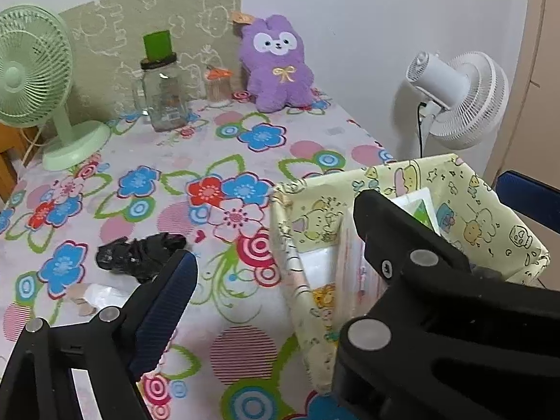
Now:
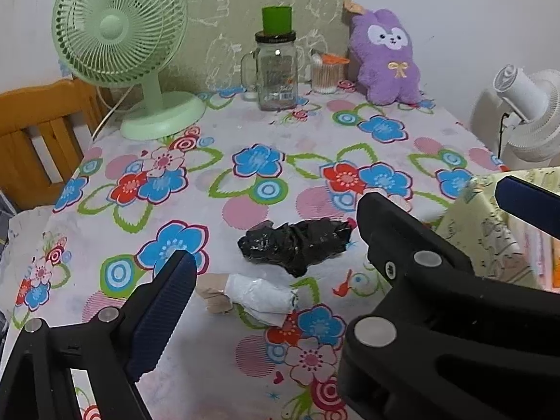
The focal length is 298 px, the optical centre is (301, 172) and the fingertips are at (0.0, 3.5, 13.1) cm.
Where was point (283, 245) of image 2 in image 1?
[124, 258]
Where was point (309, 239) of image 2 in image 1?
[147, 252]
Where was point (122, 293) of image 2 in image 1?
[29, 302]
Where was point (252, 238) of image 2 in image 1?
[102, 253]
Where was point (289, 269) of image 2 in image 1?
[138, 277]
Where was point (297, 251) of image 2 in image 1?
[138, 263]
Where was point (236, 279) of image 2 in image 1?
[94, 288]
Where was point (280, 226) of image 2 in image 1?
[131, 241]
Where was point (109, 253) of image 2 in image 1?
[22, 271]
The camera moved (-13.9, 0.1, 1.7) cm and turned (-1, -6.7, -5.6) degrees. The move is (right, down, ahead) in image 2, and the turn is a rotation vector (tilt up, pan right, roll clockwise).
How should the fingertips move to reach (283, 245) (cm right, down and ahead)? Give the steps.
Same point in image 1: (124, 258)
Lens distortion: too large to triangulate
Depth ≈ 25.6 cm
Right of the camera = (x - centre x) × depth / focal length = (283 - 301) × 25.6 / 298 = -1.5 cm
Down from the camera = (y - centre y) × depth / focal length = (245 - 172) × 25.6 / 298 = 6.3 cm
From the fingertips = (right, down, depth) - fingertips = (-1.5, 6.3, 25.6) - (0.0, 3.5, 13.1) = (-1.5, 2.8, 12.5) cm
If I closed now, would that point be between the fingertips? no
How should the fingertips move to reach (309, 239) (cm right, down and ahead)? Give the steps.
Same point in image 1: (147, 252)
Lens distortion: too large to triangulate
Depth ≈ 26.7 cm
Right of the camera = (x - centre x) × depth / focal length = (309 - 301) × 26.7 / 298 = 0.7 cm
Down from the camera = (y - centre y) × depth / focal length = (239 - 172) × 26.7 / 298 = 6.0 cm
From the fingertips = (right, down, depth) - fingertips = (0.7, 6.0, 26.7) - (0.0, 3.5, 13.1) = (0.7, 2.5, 13.6) cm
If I closed now, would that point be between the fingertips? no
